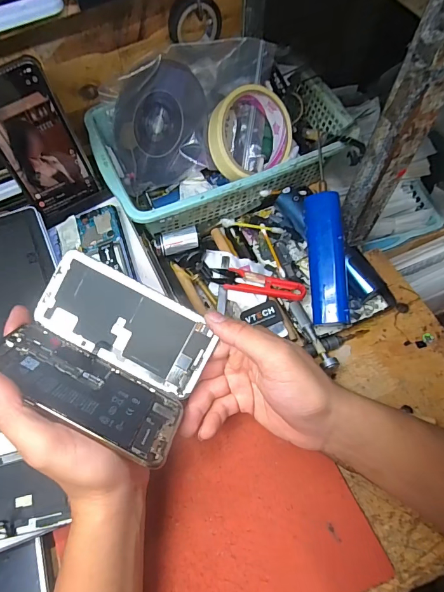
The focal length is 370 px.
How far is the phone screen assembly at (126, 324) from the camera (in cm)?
29.7
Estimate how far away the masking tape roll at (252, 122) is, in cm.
40.7
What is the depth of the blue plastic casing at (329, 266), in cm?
37.2
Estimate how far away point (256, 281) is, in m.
0.39
